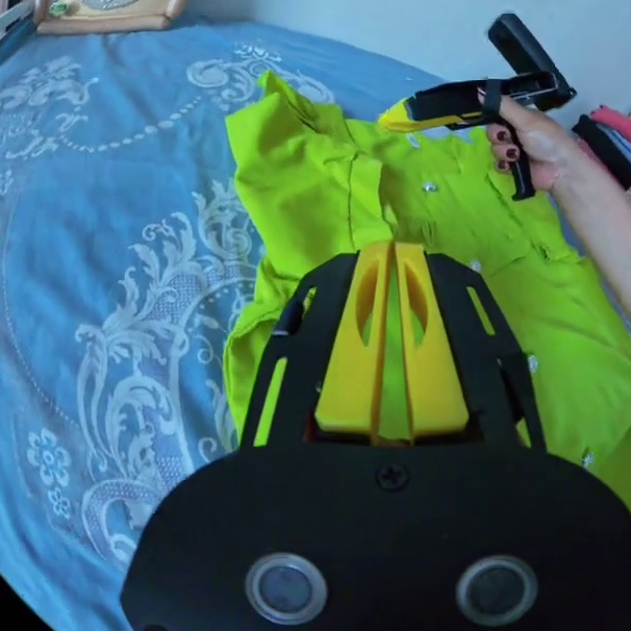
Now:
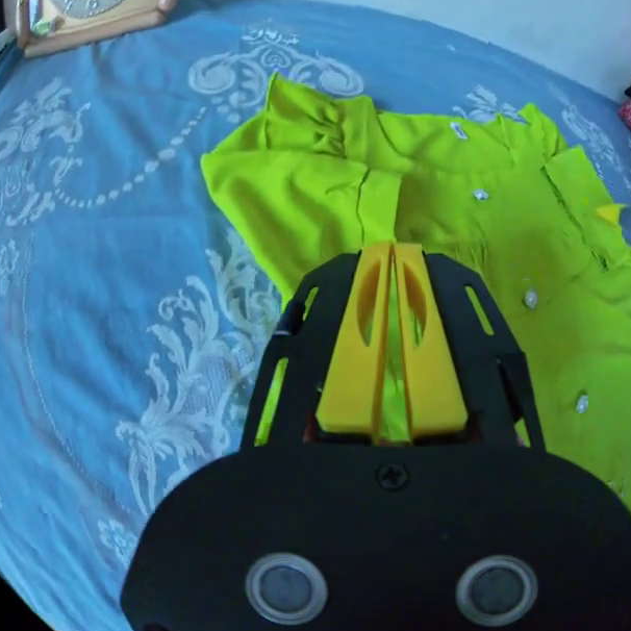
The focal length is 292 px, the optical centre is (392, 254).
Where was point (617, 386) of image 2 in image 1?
[568, 355]
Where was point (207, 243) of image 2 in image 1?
[194, 187]
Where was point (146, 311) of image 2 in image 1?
[130, 233]
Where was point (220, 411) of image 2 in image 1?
[184, 319]
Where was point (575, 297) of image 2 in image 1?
[517, 275]
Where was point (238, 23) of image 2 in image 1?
[231, 39]
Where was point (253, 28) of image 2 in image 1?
[244, 44]
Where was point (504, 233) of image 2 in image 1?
[449, 217]
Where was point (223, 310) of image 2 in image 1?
[201, 238]
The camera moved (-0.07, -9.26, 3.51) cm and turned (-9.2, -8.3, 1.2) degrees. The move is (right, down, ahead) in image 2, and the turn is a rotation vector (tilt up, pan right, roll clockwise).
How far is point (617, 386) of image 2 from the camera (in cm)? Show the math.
Same point in image 1: (568, 355)
Lens distortion: too large to triangulate
Depth: about 28.7 cm
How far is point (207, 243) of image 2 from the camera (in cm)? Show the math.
Same point in image 1: (194, 187)
Lens distortion: too large to triangulate
Depth: about 22.5 cm
